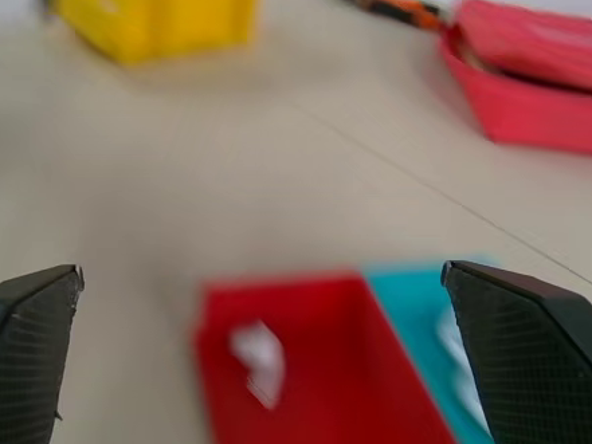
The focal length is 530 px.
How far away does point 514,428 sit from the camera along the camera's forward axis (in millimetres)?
80

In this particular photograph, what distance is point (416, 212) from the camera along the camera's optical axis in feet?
1.198

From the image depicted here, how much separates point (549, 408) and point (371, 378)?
17.5cm

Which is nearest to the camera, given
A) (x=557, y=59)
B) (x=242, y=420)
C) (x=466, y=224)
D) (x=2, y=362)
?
(x=2, y=362)

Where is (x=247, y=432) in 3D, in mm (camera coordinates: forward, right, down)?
(213, -20, 87)

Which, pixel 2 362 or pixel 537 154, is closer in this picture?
pixel 2 362

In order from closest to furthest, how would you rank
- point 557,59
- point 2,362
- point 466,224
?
1. point 2,362
2. point 466,224
3. point 557,59

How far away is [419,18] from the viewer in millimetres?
684

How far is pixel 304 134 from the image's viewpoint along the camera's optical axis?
0.421m

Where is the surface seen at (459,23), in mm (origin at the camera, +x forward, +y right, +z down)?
(568, 165, -203)

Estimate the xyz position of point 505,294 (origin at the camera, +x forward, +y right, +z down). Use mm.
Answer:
(84, 32, 11)

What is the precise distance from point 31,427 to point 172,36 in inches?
17.80

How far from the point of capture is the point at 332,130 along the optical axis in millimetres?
434

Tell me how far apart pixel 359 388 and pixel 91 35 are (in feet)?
1.204

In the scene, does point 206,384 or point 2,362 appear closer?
point 2,362

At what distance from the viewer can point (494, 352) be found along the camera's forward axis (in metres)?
0.087

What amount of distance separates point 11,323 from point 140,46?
1.418ft

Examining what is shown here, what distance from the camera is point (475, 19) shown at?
21.76 inches

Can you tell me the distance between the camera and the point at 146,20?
44.2cm

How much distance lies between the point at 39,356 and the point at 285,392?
16.8 centimetres

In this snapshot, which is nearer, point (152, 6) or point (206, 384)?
point (206, 384)

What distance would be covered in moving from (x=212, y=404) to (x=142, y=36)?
343mm

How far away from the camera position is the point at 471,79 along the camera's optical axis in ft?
1.606
